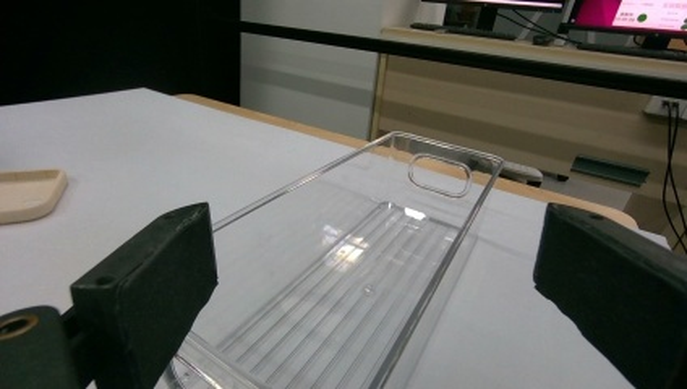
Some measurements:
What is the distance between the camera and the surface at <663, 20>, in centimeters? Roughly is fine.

About 124 centimeters from the camera.

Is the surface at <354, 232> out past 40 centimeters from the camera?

No

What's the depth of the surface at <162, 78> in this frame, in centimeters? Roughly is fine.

About 148 centimeters.

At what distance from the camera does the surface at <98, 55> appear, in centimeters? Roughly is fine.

Approximately 127 centimeters.

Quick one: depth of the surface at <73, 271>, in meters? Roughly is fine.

It's 0.23 meters away.

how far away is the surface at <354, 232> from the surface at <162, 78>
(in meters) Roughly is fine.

I get 1.51 meters.

